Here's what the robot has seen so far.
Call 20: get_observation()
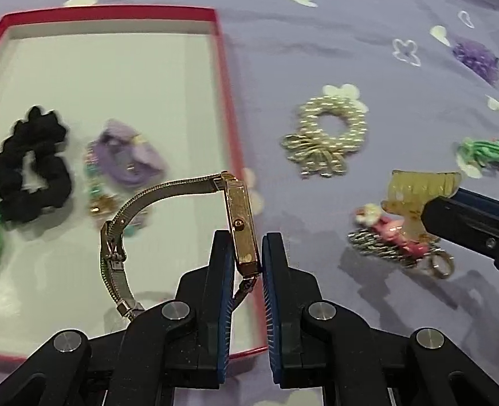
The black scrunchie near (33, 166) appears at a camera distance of 20.2 cm.
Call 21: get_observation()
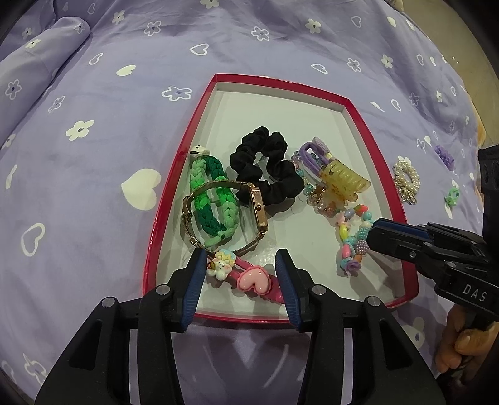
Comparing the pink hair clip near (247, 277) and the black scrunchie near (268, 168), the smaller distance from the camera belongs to the pink hair clip.
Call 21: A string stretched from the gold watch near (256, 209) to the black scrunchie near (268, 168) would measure 5.3 cm.
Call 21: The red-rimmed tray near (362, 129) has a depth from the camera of 20.8 cm.
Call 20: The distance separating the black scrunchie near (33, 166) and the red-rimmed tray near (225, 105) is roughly 14.3 cm.
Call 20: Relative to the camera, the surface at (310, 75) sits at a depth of 30.6 cm.
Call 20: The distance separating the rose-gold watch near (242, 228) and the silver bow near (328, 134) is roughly 18.5 cm.
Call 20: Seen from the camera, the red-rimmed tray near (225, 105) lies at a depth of 24.7 cm.
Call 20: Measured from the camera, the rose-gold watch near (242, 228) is 11.8 cm away.
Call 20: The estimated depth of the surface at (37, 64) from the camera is 25.1 cm.
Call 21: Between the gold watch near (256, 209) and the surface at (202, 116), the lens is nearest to the gold watch near (256, 209).
